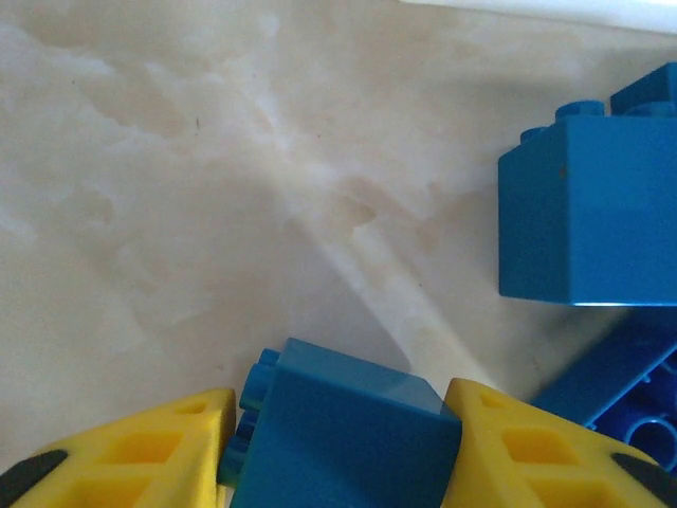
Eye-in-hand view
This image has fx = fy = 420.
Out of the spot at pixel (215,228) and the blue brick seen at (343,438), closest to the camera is the blue brick seen at (343,438).
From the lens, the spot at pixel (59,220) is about 108 mm away.
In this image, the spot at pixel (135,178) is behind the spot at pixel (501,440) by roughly 42 mm.
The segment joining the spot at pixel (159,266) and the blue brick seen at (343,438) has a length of 65 mm.
